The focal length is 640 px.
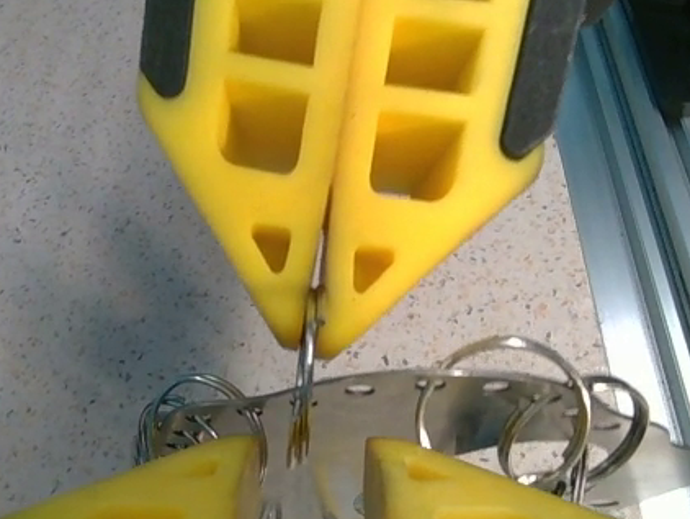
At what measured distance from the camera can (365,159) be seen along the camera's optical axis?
0.251ft

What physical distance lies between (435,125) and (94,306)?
12.14 inches

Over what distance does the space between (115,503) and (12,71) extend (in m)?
0.485

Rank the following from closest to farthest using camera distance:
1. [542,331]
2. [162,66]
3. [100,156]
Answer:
1. [162,66]
2. [542,331]
3. [100,156]

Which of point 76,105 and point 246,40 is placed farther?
point 76,105

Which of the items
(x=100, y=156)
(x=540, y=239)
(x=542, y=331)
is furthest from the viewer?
(x=100, y=156)

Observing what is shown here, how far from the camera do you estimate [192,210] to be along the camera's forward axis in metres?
0.367

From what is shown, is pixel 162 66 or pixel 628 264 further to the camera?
pixel 628 264

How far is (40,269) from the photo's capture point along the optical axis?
0.363 meters

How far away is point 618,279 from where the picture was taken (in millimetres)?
311

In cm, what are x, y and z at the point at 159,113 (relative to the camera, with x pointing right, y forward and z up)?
(-2.2, 7.5, 1.7)

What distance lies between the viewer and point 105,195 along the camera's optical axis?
384 millimetres

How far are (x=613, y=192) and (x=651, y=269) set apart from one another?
48 mm

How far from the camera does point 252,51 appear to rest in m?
0.082

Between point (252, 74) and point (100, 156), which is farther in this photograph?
point (100, 156)

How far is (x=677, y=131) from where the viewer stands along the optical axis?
342 mm

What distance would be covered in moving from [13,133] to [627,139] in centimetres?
39.2

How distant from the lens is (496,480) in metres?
0.079

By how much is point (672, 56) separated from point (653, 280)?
13.5 cm

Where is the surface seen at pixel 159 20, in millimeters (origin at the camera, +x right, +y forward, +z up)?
(-22, 72, 28)

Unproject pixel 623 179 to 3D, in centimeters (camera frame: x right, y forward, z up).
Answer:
(14.4, 33.7, 4.2)

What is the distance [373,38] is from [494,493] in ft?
0.179

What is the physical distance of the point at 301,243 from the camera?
7.8cm
